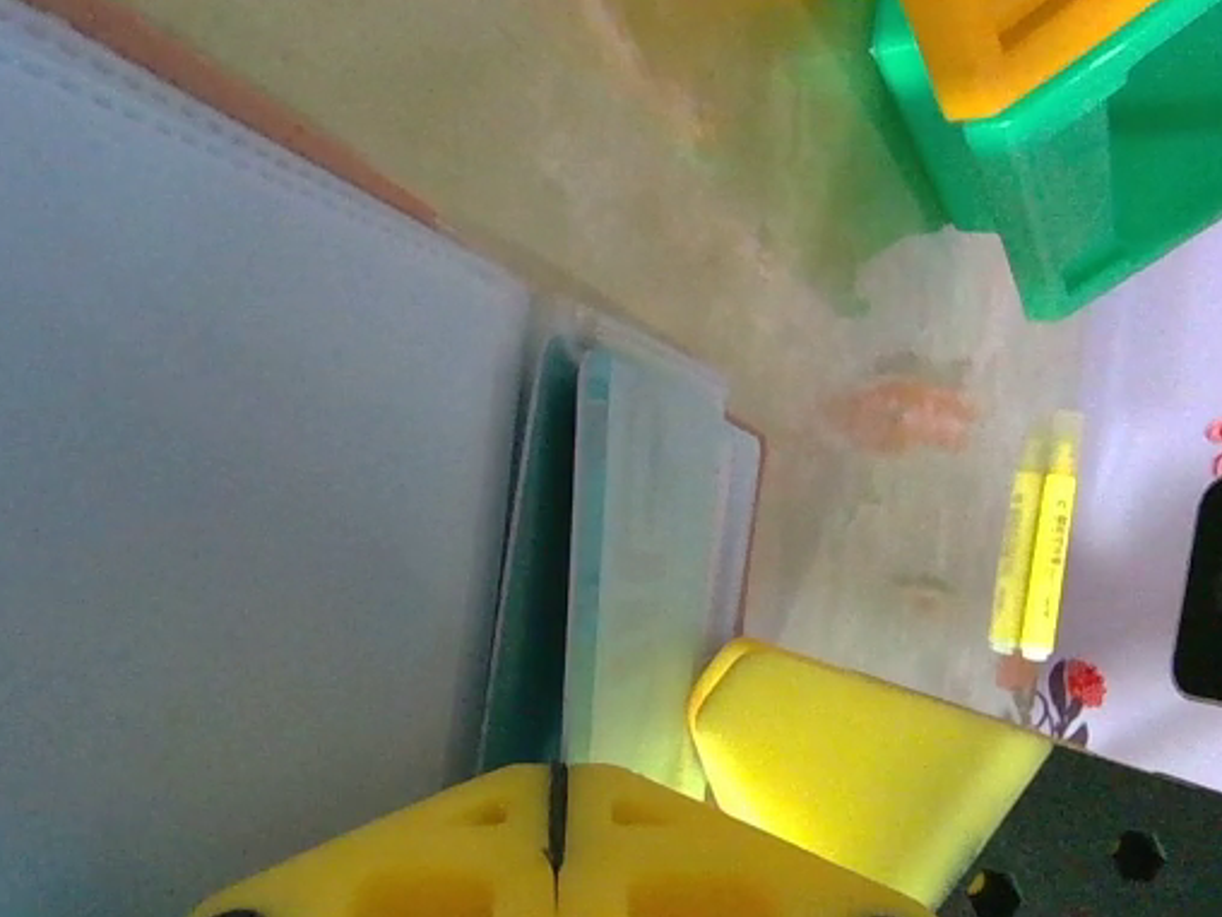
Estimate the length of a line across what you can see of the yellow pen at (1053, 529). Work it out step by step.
Real size ~ 13.8 cm
Endpoints: (1034, 661), (1070, 413)
Size in the image = sqrt((1070 - 1034)**2 + (661 - 413)**2) = 251 px
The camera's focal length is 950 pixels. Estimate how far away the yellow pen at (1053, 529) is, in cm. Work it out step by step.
Distance from the camera = focal length * real size / size in the image = 950 * 13.8 / 251 = 52.2 cm
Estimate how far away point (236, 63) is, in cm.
7.9
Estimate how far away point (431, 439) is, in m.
0.098
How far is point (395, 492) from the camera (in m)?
0.094
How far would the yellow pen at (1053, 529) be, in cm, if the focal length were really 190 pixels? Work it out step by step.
Distance from the camera = focal length * real size / size in the image = 190 * 13.8 / 251 = 10.4 cm
